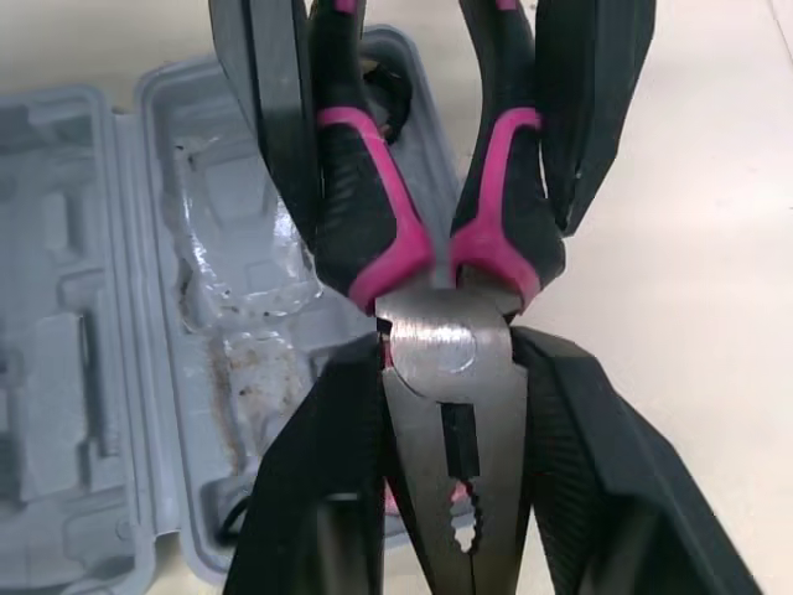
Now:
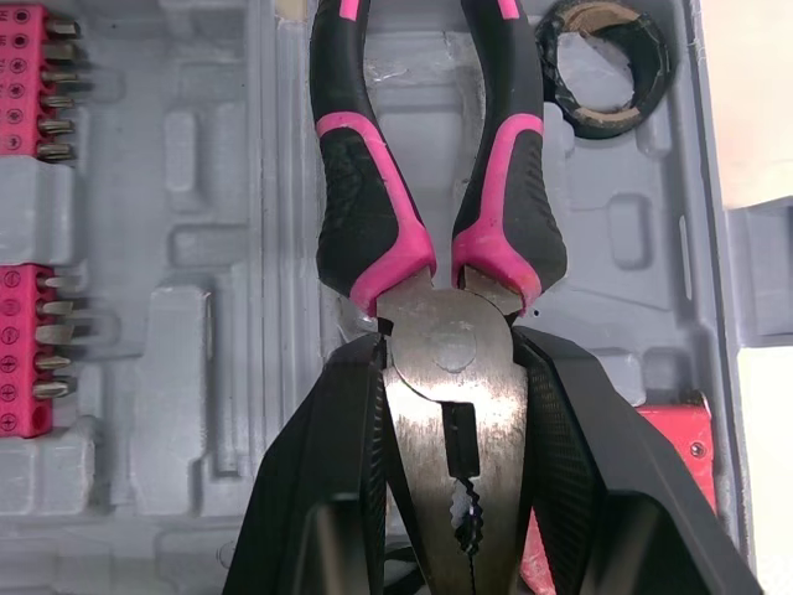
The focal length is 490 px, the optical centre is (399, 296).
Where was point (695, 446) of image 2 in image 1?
hidden
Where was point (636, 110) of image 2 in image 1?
[383, 121]
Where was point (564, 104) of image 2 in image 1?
hidden
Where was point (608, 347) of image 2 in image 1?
hidden
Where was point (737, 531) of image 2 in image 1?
hidden
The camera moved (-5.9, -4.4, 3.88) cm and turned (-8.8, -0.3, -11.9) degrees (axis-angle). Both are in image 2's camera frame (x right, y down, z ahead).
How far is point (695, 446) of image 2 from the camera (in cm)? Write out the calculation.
Match in image 1: hidden, so can't triangulate
Depth ~ 13.2 cm
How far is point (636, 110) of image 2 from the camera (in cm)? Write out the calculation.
Match in image 1: (383, 121)
Lens distortion: small
Corrected for the turn = (383, 121) rotated by (8.8, 0.3, 11.9) degrees = (432, 32)
Disparity in x = 432 - 636 = -204 px
Pixels from centre = 432 - 399 = 33 px
Depth = (focal length * move right - pixels from centre * move ahead) / disparity = (490 * (-5.9) - 33 * 3.88) / (-204) = (-2891 - 128.04) / (-204) = -3019.04 / (-204) = 14.8 cm
